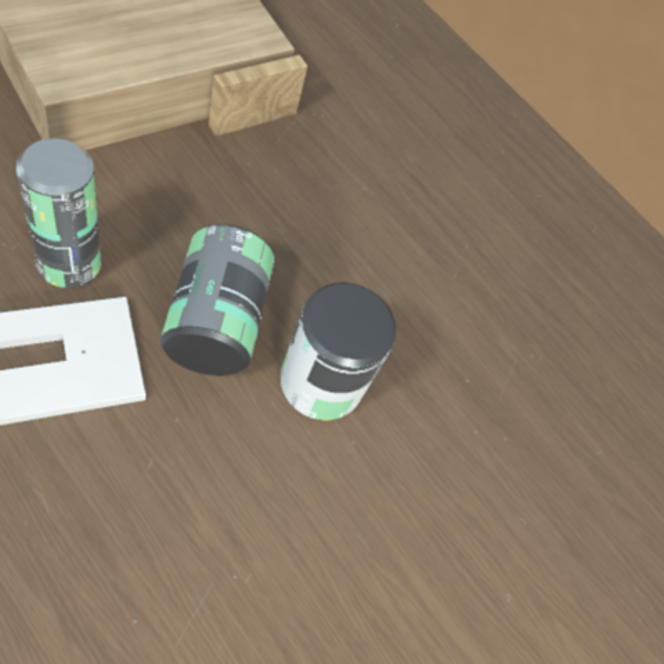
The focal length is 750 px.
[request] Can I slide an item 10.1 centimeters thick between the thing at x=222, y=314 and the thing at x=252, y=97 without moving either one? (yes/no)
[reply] yes
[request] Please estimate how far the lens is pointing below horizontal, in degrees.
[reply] around 58 deg
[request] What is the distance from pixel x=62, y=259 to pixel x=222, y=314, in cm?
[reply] around 14.1 centimeters
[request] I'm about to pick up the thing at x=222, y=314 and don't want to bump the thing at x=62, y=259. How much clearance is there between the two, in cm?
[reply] around 7.2 centimeters
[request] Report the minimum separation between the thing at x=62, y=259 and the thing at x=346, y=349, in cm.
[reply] around 18.1 centimeters
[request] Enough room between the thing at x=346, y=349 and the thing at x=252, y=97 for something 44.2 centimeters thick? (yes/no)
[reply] no
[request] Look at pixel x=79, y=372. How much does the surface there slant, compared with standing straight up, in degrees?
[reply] around 90 deg
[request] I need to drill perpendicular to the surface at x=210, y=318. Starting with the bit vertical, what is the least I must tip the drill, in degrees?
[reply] around 1 deg
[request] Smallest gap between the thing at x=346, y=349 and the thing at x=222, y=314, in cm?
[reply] around 2.8 centimeters
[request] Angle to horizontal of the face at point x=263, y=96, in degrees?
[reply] around 90 deg
